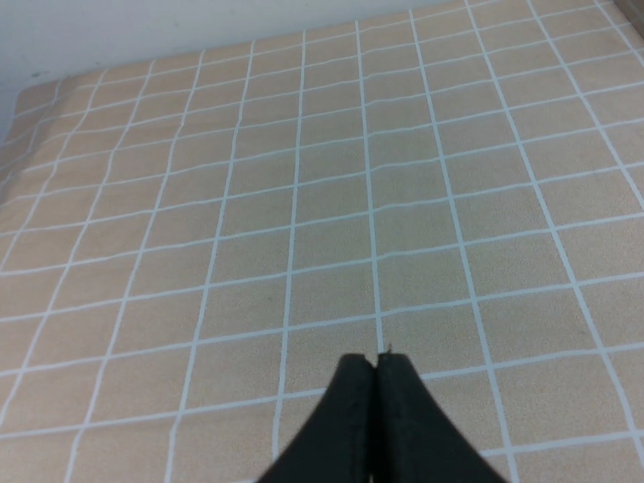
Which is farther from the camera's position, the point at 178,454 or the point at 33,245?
the point at 33,245

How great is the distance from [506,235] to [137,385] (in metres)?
0.203

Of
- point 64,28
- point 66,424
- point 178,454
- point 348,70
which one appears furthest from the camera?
point 64,28

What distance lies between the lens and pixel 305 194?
38.3 centimetres

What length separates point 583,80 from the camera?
0.399 m

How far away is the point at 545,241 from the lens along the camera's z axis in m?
0.306

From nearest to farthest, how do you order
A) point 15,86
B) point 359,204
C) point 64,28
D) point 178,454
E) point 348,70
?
point 178,454 < point 359,204 < point 348,70 < point 64,28 < point 15,86

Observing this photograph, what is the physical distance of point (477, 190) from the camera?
347 mm

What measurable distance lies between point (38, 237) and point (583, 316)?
343 mm

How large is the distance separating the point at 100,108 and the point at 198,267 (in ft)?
0.826

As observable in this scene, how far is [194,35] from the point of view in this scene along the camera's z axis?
1.908 ft

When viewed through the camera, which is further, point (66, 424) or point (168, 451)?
point (66, 424)

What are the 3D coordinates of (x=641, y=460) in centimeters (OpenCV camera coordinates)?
(11.9, 8.2, 21.8)

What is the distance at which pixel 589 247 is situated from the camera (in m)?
0.297

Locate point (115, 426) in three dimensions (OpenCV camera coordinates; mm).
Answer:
(-96, 87, 290)

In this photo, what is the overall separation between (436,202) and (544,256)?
0.073 meters

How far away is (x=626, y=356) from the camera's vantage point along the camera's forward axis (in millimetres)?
249

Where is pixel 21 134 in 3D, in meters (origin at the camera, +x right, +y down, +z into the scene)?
(-0.256, -0.091, 0.540)

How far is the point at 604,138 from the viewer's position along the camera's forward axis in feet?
1.155

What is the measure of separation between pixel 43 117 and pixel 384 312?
1.315ft

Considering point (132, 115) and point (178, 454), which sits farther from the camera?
point (132, 115)

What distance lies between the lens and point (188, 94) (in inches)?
20.46

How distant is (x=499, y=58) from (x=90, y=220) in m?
0.312
